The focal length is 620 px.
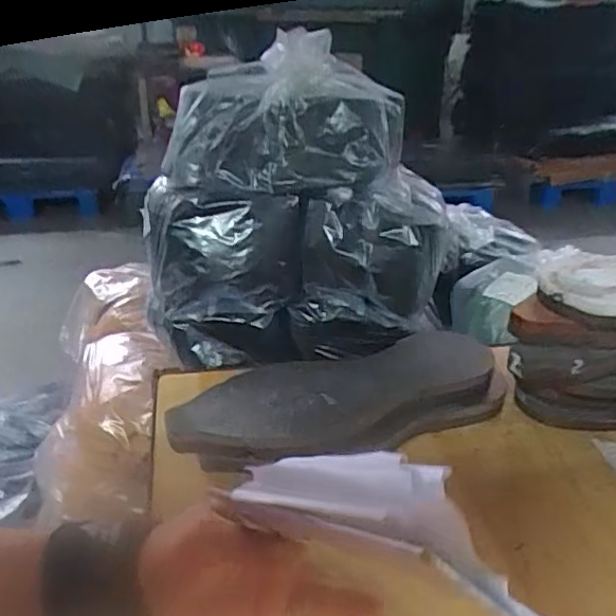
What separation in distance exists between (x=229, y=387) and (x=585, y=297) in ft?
1.04

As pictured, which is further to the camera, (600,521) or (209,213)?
(209,213)

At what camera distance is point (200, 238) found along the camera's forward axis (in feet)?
2.22

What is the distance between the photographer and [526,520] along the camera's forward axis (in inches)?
19.78

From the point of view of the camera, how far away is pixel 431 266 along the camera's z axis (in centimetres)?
71.6

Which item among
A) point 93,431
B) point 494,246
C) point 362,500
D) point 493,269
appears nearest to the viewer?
point 362,500

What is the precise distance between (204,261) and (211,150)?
11.9 cm

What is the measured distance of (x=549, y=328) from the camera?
0.54 meters

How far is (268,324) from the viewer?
0.73 metres

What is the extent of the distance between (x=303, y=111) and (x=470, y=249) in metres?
0.48

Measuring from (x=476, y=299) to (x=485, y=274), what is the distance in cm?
7.9

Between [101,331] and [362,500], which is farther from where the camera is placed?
[101,331]

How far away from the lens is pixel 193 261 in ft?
2.23

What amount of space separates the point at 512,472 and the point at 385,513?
0.39 metres

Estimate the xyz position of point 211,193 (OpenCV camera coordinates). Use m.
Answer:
(-0.105, -0.124, 0.672)

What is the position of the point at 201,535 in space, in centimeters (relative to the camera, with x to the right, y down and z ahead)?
(-5.0, 10.8, 29.4)

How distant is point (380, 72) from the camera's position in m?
0.69

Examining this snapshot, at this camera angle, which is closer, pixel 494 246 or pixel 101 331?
pixel 101 331

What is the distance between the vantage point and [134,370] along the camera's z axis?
0.79 meters

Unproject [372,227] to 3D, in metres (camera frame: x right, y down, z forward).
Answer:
(0.070, -0.089, 0.681)

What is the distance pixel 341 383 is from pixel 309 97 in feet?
1.09

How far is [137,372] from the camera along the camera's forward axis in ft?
2.57

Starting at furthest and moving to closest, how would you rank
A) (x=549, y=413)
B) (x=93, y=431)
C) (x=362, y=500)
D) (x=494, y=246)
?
(x=494, y=246)
(x=93, y=431)
(x=549, y=413)
(x=362, y=500)
